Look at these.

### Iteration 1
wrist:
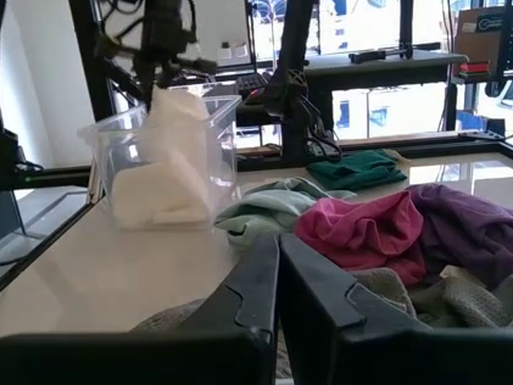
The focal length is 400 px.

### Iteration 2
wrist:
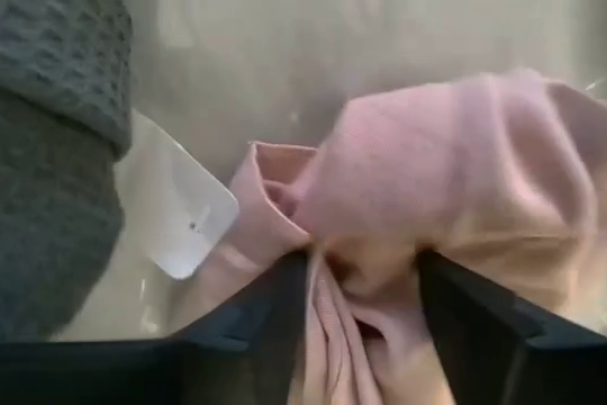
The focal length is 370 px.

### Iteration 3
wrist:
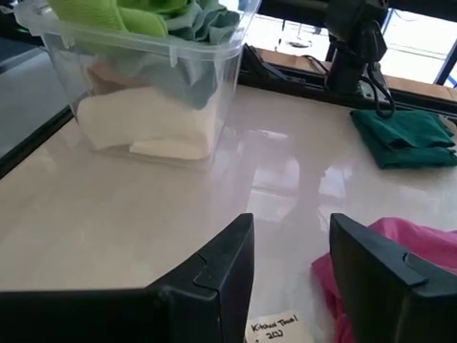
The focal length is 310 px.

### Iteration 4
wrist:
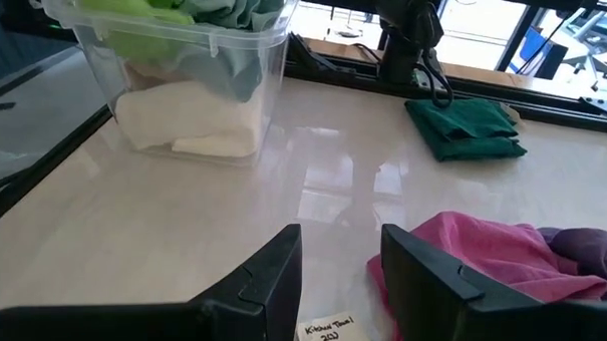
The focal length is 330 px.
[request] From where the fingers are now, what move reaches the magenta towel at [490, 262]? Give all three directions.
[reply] right by 11.5 centimeters / down by 8.0 centimeters / forward by 10.0 centimeters
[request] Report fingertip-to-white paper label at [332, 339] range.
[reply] around 15.6 centimeters
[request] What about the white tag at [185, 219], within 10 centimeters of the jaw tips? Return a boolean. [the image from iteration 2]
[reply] true
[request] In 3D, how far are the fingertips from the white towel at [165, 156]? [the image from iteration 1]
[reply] around 43.7 centimeters
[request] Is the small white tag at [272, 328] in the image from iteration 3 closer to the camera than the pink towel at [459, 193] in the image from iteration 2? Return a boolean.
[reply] false
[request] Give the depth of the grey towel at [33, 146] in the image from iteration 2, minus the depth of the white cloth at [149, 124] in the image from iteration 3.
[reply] -26.7 centimeters
